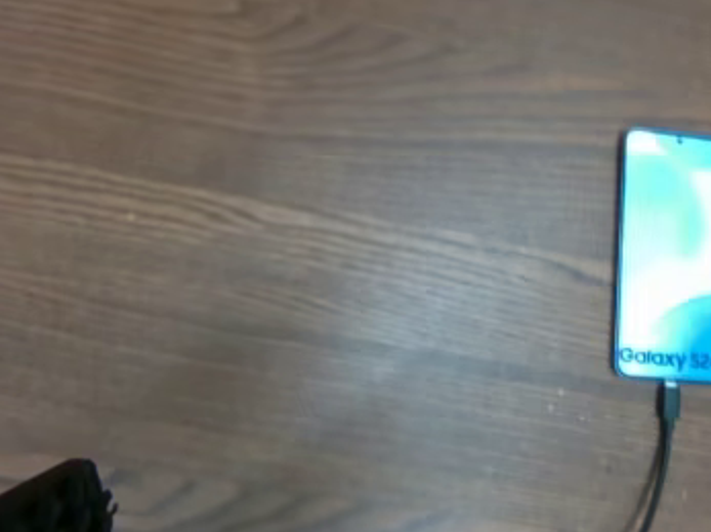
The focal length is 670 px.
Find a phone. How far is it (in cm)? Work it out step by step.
Location: (675, 336)
Opposite edges: (673, 379), (676, 133)
Size in pixels = √((676 − 673)² + (379 − 133)²) = 246 px
True size ≈ 15.5 cm
Distance = focal length × true size ÷ size in pixels = 670 × 15.5 ÷ 246 = 42.2 cm
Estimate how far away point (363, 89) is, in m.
0.41
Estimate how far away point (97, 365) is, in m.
0.37
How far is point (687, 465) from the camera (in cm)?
40.7
